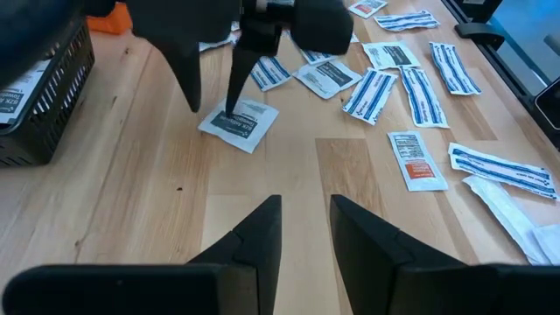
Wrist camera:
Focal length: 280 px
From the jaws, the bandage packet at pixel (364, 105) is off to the right as seen in the photo.
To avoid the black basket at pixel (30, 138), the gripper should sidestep right.
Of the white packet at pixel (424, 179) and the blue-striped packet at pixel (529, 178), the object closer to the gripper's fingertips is the white packet.
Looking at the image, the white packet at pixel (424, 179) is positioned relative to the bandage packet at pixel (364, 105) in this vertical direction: down.
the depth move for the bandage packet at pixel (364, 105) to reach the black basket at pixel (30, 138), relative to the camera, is closer
